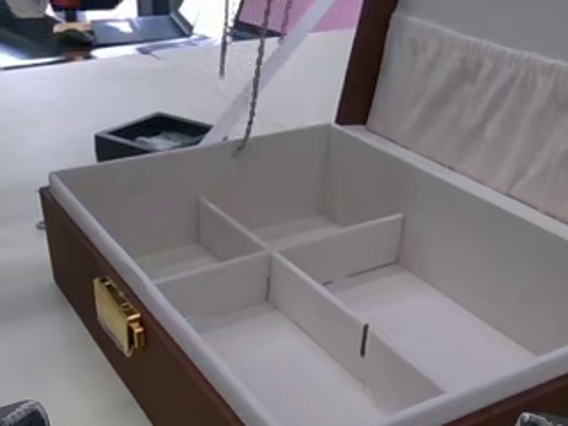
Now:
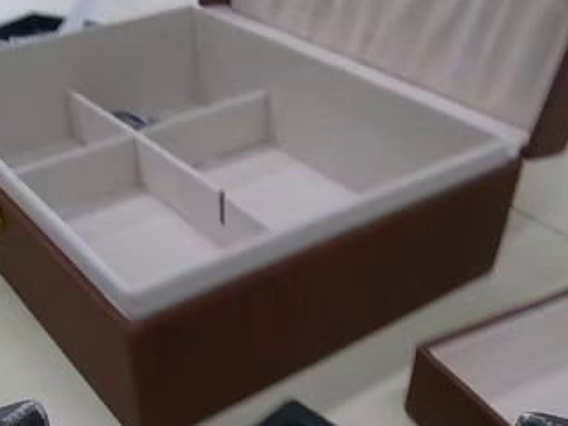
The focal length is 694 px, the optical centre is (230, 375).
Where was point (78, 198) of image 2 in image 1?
[208, 311]
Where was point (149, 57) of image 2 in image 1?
[282, 171]
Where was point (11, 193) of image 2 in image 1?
[158, 315]
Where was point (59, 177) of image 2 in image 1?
[193, 290]
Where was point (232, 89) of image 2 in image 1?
[364, 208]
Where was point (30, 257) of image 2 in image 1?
[173, 384]
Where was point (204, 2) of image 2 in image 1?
[342, 121]
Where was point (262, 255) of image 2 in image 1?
[437, 417]
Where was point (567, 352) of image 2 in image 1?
out of view
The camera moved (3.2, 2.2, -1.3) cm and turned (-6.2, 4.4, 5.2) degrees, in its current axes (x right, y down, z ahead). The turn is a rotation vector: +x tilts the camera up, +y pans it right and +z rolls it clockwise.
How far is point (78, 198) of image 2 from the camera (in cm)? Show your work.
Same point in image 1: (208, 311)
Lens distortion: small
Corrected for the turn = (208, 311) rotated by (6.2, -4.4, -5.2) degrees = (144, 238)
Shift in x = 144 - 78 = 66 px
Pixels from centre = 144 - 230 = -86 px
Depth = (focal length × move right - pixels from centre × move ahead) / shift = (694 × 3.2 - (-86) × (-1.3)) / 66 = (2220.8 - 111.8) / 66 = 2109 / 66 = 32.0 cm
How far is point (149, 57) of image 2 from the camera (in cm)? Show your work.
Same point in image 1: (282, 171)
Lens distortion: small
Corrected for the turn = (282, 171) rotated by (6.2, -4.4, -5.2) degrees = (207, 85)
Shift in x = 207 - 149 = 58 px
Pixels from centre = 207 - 230 = -23 px
Depth = (focal length × move right - pixels from centre × move ahead) / shift = (694 × 3.2 - (-23) × (-1.3)) / 58 = (2220.8 - 29.9) / 58 = 2190.9 / 58 = 37.8 cm
